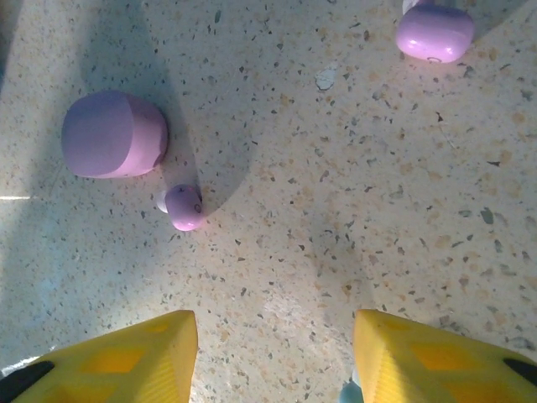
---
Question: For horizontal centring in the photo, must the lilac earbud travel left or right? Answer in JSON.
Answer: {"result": "right"}

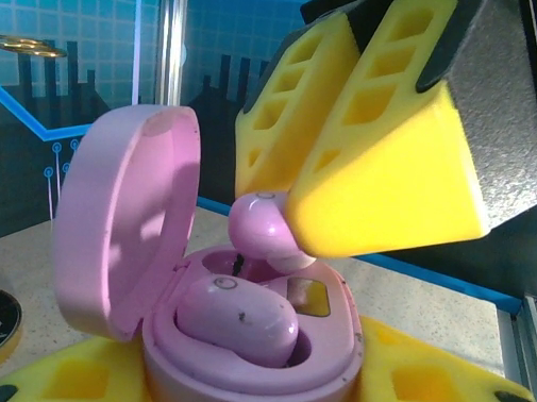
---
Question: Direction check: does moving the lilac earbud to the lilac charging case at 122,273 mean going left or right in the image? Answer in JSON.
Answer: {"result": "left"}

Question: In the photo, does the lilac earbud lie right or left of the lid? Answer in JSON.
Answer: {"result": "right"}

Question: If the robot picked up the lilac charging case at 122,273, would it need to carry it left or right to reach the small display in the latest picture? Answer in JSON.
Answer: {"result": "right"}

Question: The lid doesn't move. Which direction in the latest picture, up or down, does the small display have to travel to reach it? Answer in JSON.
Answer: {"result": "up"}

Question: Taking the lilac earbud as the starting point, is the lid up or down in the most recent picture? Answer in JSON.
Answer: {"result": "up"}

